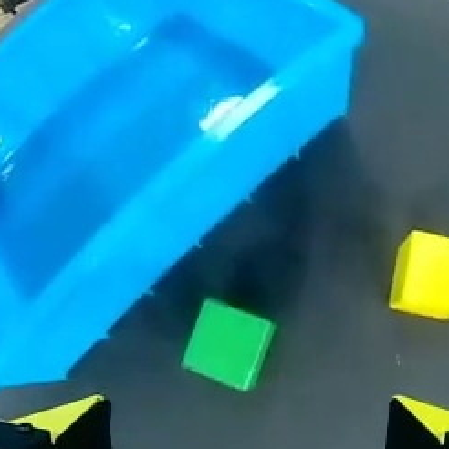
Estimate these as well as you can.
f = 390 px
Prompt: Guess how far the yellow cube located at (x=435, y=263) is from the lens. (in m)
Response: ~0.144 metres

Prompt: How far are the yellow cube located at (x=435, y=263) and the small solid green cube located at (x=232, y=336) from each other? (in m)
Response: ~0.087 metres

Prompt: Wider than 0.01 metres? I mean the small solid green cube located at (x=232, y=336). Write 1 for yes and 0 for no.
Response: 1

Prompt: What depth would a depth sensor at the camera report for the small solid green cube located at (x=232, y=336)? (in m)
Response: ~0.156 metres

